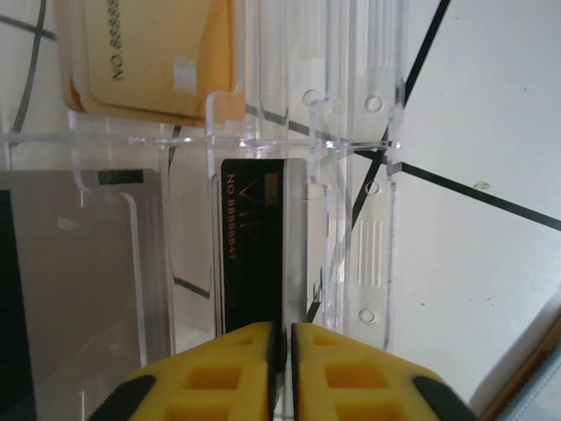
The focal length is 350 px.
Between the surface at (145, 165) and the tray at (367, 219), the one lying at greater depth is the tray at (367, 219).
Relative to the camera, the black card at (254, 237) sits at a depth of 10.6 cm.
The surface at (400, 225) sits 15.7 cm from the camera.
